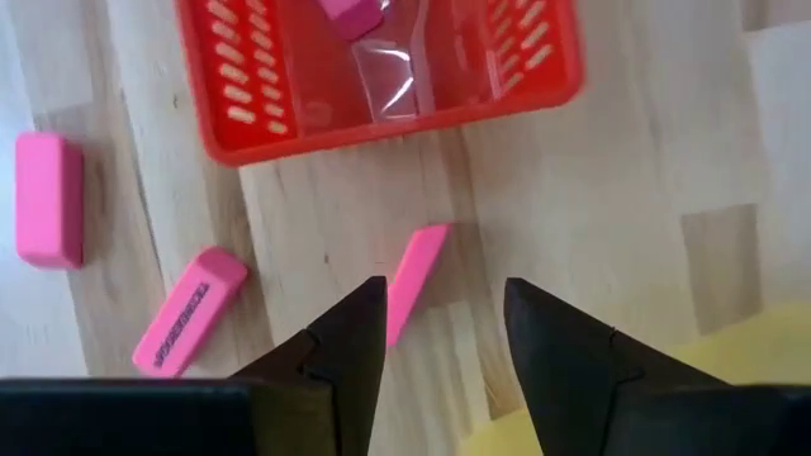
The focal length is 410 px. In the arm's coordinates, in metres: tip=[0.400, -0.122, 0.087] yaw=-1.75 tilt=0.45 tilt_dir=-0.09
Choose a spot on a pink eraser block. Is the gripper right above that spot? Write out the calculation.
Pink eraser block: at (412, 281)
Going straight down, the gripper lands at: (439, 292)
Error right in the picture: about -0.010 m
Error up in the picture: about 0.005 m
Picture right, in the arm's axes = (cos(yaw), sin(yaw)) = (cos(-1.75), sin(-1.75)) = (-0.178, -0.984)
Picture up, in the arm's axes = (-sin(yaw), cos(yaw)) = (0.984, -0.178)
Move = error right * picture right + error up * picture up = -0.010 * (-0.178, -0.984) + 0.005 * (0.984, -0.178) = (0.007, 0.009) m
Goal = tip + move = (0.400, -0.122) + (0.007, 0.009) = (0.407, -0.113) m
Distance to move = sqrt(0.007^2 + 0.009^2) = 0.011 m
Lined up (within 0.02 m)? 0.011 < 0.02, so yes
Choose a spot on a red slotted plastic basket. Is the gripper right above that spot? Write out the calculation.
Red slotted plastic basket: at (382, 89)
Going straight down, the gripper lands at: (439, 292)
Error right in the picture: about -0.024 m
Error up in the picture: about 0.086 m
Picture right, in the arm's axes = (cos(yaw), sin(yaw)) = (cos(-1.75), sin(-1.75)) = (-0.178, -0.984)
Picture up, in the arm's axes = (-sin(yaw), cos(yaw)) = (0.984, -0.178)
Move = error right * picture right + error up * picture up = -0.024 * (-0.178, -0.984) + 0.086 * (0.984, -0.178) = (0.089, 0.008) m
Goal = tip + move = (0.400, -0.122) + (0.089, 0.008) = (0.489, -0.114) m
Distance to move = sqrt(0.089^2 + 0.008^2) = 0.089 m
Lined up (within 0.02 m)? 0.089 >= 0.02, so no
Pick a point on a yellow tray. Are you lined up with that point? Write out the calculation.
Yellow tray: at (754, 350)
Going straight down, the gripper lands at: (439, 292)
Error right in the picture: about 0.134 m
Error up in the picture: about -0.025 m
Picture right, in the arm's axes = (cos(yaw), sin(yaw)) = (cos(-1.75), sin(-1.75)) = (-0.178, -0.984)
Picture up, in the arm's axes = (-sin(yaw), cos(yaw)) = (0.984, -0.178)
Move = error right * picture right + error up * picture up = 0.134 * (-0.178, -0.984) + (-0.025) * (0.984, -0.178) = (-0.048, -0.127) m
Goal = tip + move = (0.400, -0.122) + (-0.048, -0.127) = (0.352, -0.249) m
Distance to move = sqrt((-0.048)^2 + (-0.127)^2) = 0.136 m
Lined up (within 0.02 m)? 0.136 >= 0.02, so no
